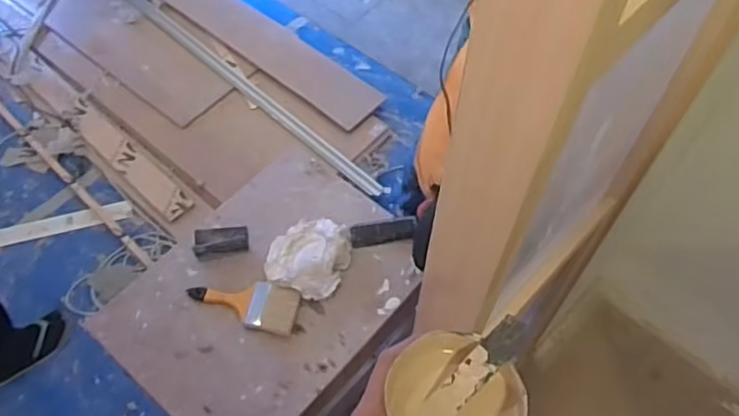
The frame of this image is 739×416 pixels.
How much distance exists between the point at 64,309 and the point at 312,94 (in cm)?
113.2

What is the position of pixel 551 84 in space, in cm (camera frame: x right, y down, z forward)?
(10.3, -7.0, 36.5)

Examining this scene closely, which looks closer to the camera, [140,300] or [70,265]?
[140,300]

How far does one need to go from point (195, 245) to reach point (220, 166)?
89.5cm

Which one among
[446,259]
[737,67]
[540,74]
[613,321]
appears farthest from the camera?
[613,321]

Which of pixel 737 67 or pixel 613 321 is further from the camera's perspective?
pixel 613 321

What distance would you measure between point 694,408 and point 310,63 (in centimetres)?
176.0

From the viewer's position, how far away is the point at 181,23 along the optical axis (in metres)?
2.634

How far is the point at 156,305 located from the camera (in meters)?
1.340

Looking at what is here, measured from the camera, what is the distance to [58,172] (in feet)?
7.346

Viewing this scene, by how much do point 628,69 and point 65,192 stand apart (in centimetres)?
205.3

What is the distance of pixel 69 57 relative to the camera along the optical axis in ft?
8.322

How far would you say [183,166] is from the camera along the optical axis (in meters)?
2.217

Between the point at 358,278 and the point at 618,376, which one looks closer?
the point at 358,278

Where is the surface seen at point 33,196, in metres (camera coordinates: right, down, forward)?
(-1.163, -0.041, 2.206)

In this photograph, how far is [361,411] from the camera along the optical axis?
42.3cm

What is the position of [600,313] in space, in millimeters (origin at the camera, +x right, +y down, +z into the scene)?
(697, 318, 1966)

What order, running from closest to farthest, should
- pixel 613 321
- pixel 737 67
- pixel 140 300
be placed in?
pixel 140 300 → pixel 737 67 → pixel 613 321

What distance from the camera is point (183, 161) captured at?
223.2cm

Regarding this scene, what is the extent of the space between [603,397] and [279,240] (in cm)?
108.2

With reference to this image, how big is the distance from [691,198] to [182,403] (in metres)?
1.570

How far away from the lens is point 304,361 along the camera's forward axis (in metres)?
1.290

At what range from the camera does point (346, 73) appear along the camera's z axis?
98.46 inches
